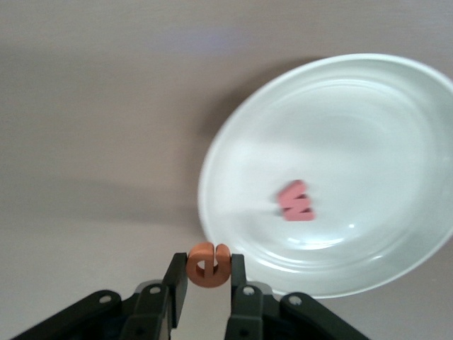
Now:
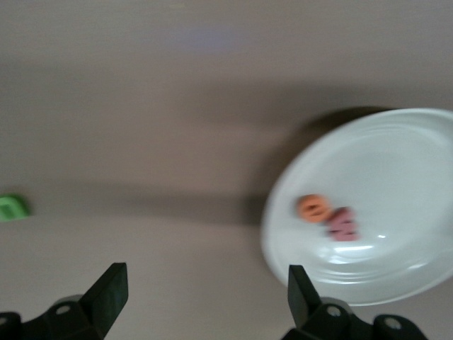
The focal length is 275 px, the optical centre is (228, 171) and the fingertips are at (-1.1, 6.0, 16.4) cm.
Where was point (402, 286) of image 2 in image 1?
[362, 278]
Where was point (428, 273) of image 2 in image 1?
[388, 266]
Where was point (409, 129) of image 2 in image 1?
[367, 86]
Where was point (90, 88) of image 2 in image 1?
out of view
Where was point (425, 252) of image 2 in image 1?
[388, 240]
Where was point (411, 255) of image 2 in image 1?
[374, 243]
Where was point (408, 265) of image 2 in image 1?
[370, 255]
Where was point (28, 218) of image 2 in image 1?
out of view
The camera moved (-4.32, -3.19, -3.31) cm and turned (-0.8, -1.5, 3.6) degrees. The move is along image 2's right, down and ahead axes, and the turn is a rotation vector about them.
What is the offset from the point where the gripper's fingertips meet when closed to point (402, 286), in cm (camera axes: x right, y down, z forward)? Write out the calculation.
In image 1: (362, 278)
Lens distortion: small
With the camera's turn undone = (362, 278) rotated by (0.8, 1.5, -3.6) degrees = (377, 266)
Disparity in x = 377 - 402 = -25 px
Pixels from centre = 377 - 228 = 149 px
Depth = (focal length · move right - pixels from centre · move ahead) / disparity = (275 · (-4.32) - 149 · (-3.31)) / (-25) = (-1188 - (-493.19)) / (-25) = -694.81 / (-25) = 27.8 cm
Right of the camera ≈ 17.8 cm
Down from the camera ≈ 11.9 cm
From the fingertips = (right, down, depth) - fingertips = (17.8, 11.9, 27.8) - (-1.1, 6.0, 16.4) = (18.9, 5.9, 11.4) cm
Between the fingers? no
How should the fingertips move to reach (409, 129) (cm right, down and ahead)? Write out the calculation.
In image 1: (367, 86)
Lens distortion: small
With the camera's turn undone = (367, 86) rotated by (0.8, 1.5, -3.6) degrees = (371, 72)
Disparity in y = 72 - 129 = -57 px
Pixels from centre = 72 - 171 = -99 px
Depth = (focal length · move down - pixels from centre · move ahead) / disparity = (275 · (-3.19) - (-99) · (-3.31)) / (-57) = (-877.25 - 327.69) / (-57) = -1204.94 / (-57) = 21.1 cm
Right of the camera ≈ 14.1 cm
Down from the camera ≈ -3.2 cm
From the fingertips = (right, down, depth) - fingertips = (14.1, -3.2, 21.1) - (-1.1, 6.0, 16.4) = (15.2, -9.2, 4.7) cm
Between the fingers? no
